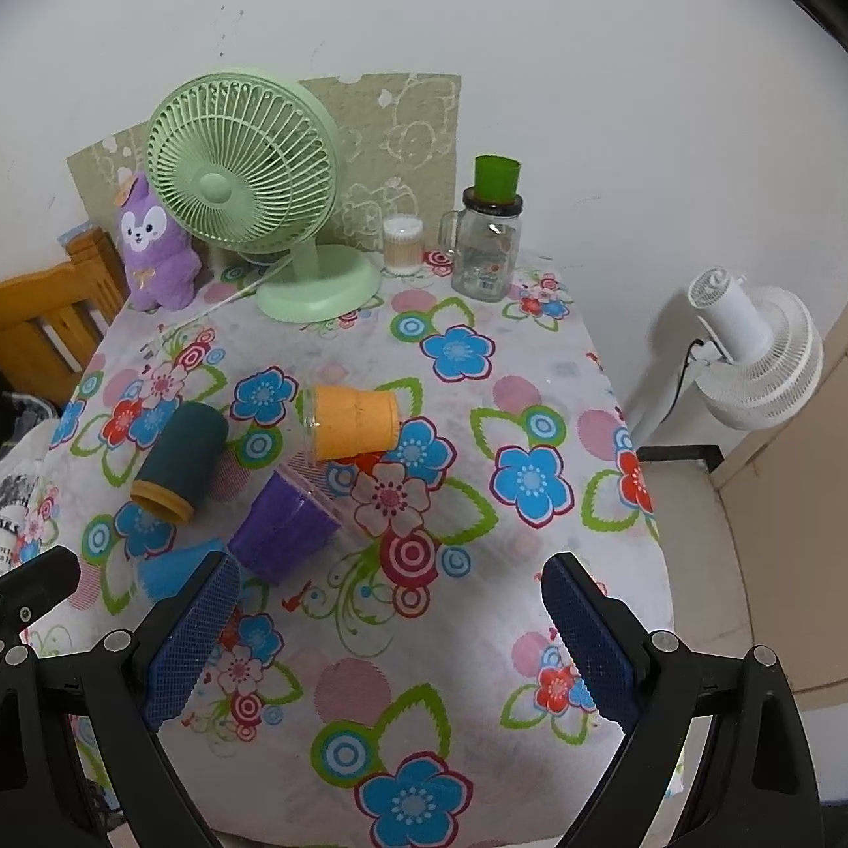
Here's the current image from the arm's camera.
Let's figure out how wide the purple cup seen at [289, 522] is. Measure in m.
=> approximately 0.058 meters
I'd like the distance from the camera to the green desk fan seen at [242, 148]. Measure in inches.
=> approximately 9.9 inches
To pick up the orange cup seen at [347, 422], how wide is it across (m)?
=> approximately 0.079 meters
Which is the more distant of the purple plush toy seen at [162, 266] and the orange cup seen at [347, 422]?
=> the purple plush toy
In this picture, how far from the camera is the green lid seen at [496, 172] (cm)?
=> approximately 35.5 centimeters
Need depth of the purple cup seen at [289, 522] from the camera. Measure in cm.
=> approximately 27.8 centimeters
